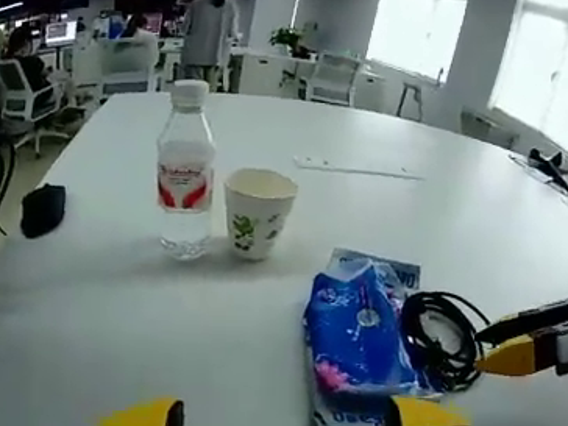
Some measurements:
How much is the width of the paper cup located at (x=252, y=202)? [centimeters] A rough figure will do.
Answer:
6 centimeters
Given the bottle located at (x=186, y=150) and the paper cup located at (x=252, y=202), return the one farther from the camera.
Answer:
The paper cup
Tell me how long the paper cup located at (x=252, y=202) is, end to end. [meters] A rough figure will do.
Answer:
0.09 meters
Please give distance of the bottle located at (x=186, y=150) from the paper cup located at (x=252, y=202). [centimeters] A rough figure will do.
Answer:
8 centimeters
